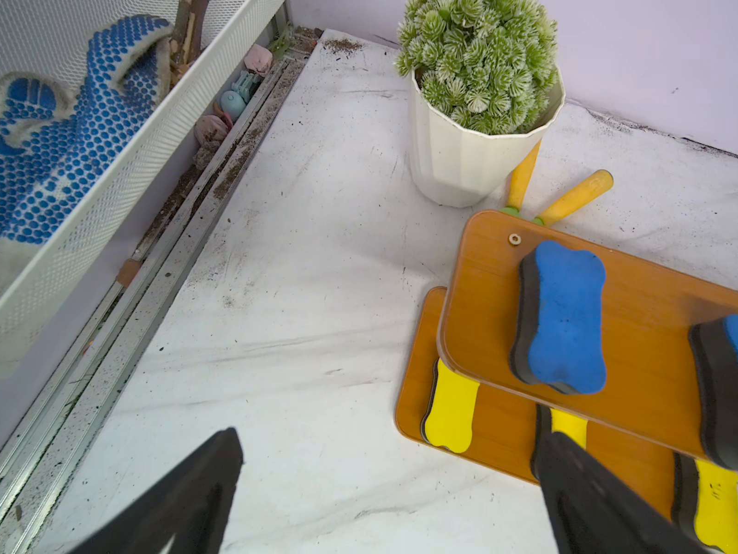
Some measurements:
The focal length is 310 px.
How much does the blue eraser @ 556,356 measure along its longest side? ~2.7 in
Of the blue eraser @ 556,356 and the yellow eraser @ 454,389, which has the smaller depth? the blue eraser
